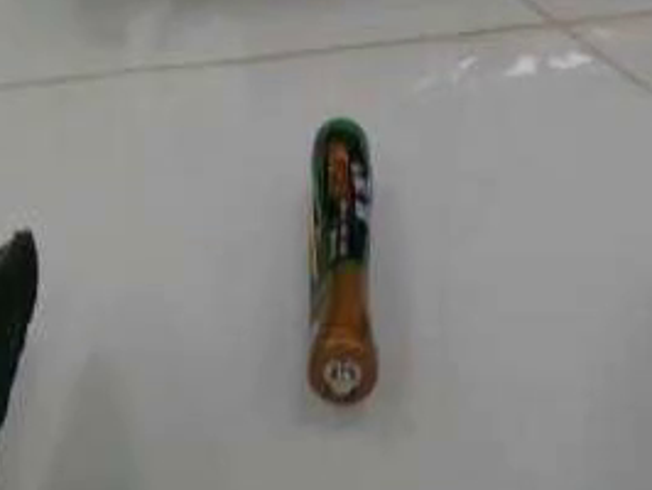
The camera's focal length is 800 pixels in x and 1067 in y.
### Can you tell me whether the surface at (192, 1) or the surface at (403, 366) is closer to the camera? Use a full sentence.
Looking at the surface at (192, 1) and the surface at (403, 366), the camera sits closer to the surface at (403, 366).

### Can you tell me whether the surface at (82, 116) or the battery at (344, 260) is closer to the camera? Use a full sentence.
Looking at the surface at (82, 116) and the battery at (344, 260), the camera sits closer to the battery at (344, 260).

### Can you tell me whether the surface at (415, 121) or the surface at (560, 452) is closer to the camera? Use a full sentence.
Looking at the surface at (415, 121) and the surface at (560, 452), the camera sits closer to the surface at (560, 452).

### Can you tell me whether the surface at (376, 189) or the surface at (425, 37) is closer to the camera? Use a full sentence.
Looking at the surface at (376, 189) and the surface at (425, 37), the camera sits closer to the surface at (376, 189).

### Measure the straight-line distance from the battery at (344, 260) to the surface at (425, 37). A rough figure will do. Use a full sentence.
The segment joining the battery at (344, 260) and the surface at (425, 37) has a length of 0.07 metres.

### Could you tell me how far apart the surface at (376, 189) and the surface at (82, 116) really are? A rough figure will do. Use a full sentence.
Going straight from the surface at (376, 189) to the surface at (82, 116) covers 0.07 metres.

